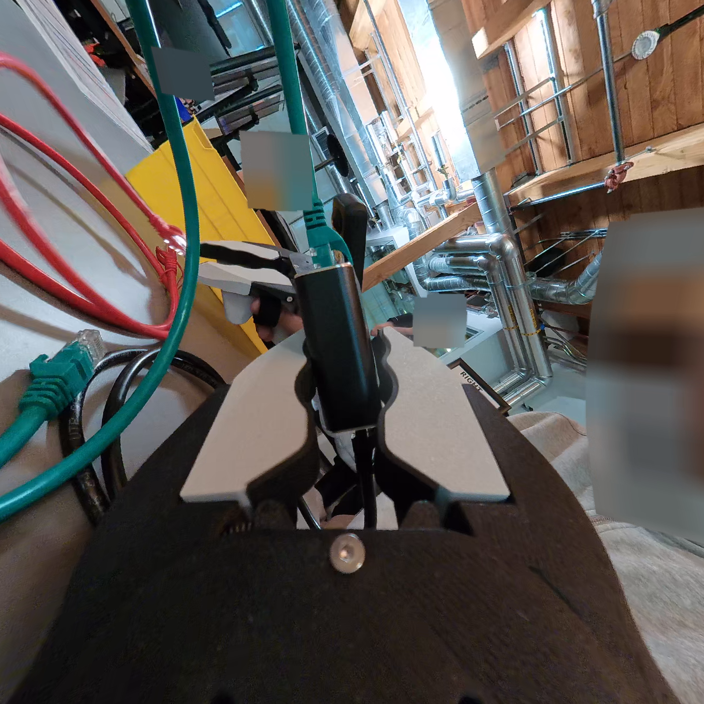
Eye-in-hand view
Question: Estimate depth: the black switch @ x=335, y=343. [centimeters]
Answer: Estimated at 10.4 centimeters.

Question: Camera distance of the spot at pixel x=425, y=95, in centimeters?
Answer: Estimated at 358.7 centimeters.

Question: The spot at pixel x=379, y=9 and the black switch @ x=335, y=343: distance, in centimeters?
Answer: I'd say 517.5 centimeters.

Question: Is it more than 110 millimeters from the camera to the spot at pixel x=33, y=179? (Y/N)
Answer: Y

